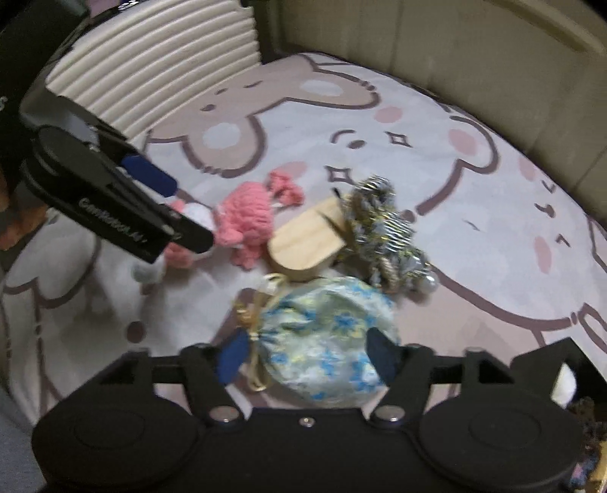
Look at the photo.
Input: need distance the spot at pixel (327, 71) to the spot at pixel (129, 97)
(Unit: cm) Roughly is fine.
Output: The distance is about 32 cm.
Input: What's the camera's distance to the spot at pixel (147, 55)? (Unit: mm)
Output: Roughly 278 mm.
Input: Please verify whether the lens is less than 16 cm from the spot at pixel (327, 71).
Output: No.
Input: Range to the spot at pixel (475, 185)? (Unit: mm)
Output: The camera is 276 mm from the spot at pixel (475, 185).
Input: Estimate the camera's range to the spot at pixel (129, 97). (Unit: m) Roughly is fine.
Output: Roughly 0.30 m from the viewpoint.
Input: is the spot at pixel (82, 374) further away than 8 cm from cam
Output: Yes.
